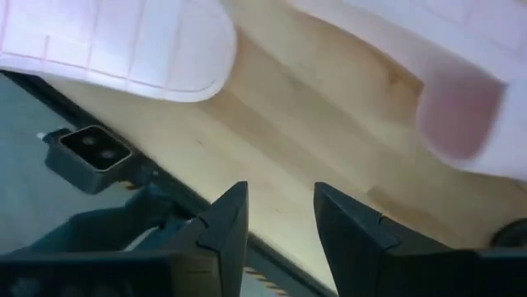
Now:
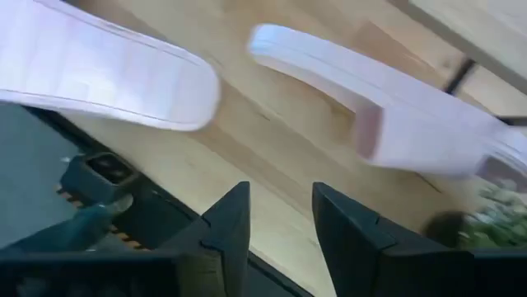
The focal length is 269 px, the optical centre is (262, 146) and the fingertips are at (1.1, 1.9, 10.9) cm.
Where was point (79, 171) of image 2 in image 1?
[57, 153]
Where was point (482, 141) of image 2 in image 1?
out of view
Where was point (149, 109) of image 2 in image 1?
[138, 72]
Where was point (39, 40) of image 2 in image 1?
out of view
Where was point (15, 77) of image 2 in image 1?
out of view
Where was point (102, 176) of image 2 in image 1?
[84, 160]
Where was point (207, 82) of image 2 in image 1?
[219, 34]
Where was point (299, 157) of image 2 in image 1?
[338, 139]
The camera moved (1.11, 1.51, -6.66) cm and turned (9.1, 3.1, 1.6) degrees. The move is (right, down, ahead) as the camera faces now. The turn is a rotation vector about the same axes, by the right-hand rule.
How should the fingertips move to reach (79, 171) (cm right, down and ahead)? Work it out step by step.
Match in image 1: (57, 153)
Lens distortion: small
With the camera's turn undone = (57, 153) rotated by (-9.1, -3.1, -1.6) degrees = (30, 204)
Parallax in x = 30 - 79 = -49 px
Pixels from centre = 30 - 262 = -232 px
Depth = (focal length * move right - pixels from centre * move ahead) / parallax = (269 * 1.11 - (-232) * (-6.66)) / (-49) = (298.59 - 1545.12) / (-49) = -1246.53 / (-49) = 25.4 cm
Right of the camera ≈ -17.4 cm
Down from the camera ≈ 2.4 cm
From the fingertips = (right, down, depth) - fingertips = (-17.4, 2.4, 25.4) - (1.1, 1.9, 10.9) = (-18.5, 0.5, 14.5) cm
Would closing now pinch that exact spot? no
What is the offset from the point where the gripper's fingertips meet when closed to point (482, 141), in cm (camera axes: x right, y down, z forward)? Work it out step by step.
Match in image 1: out of view, so can't triangulate
Depth by eye ≈ 18.6 cm
Right of the camera ≈ 15.5 cm
Down from the camera ≈ -0.3 cm
From the fingertips = (right, down, depth) - fingertips = (15.5, -0.3, 18.6) - (1.1, 1.9, 10.9) = (14.4, -2.2, 7.7) cm
Would closing now pinch that exact spot? no
